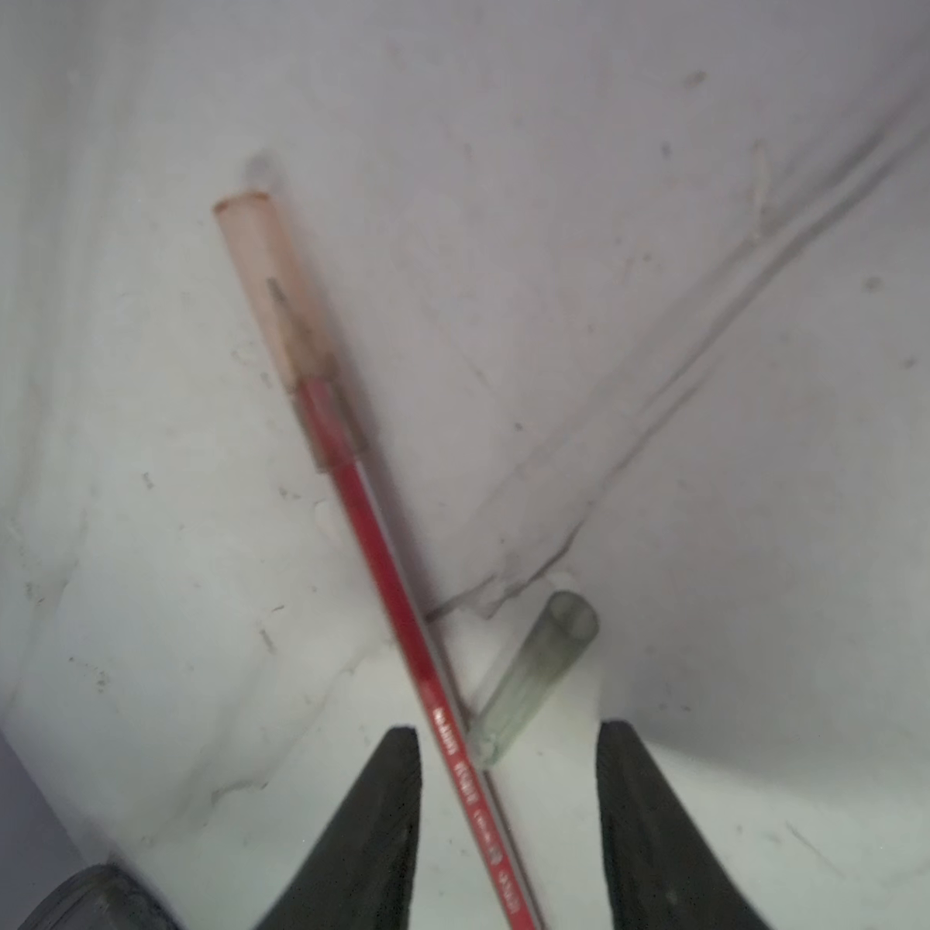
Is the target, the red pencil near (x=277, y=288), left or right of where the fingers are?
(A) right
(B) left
(B) left
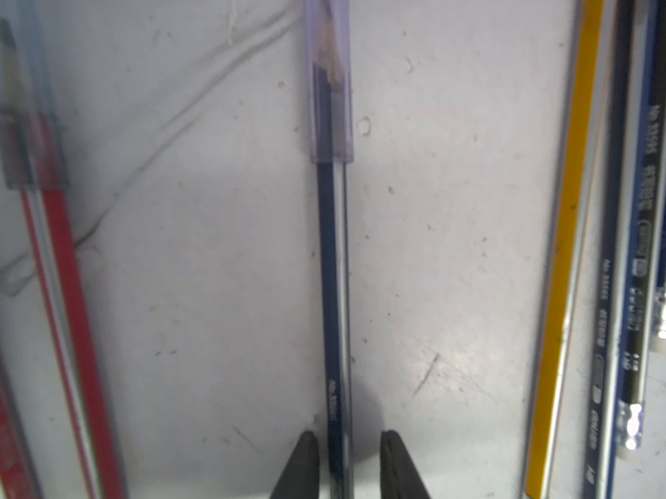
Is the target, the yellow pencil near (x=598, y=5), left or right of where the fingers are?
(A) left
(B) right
(B) right
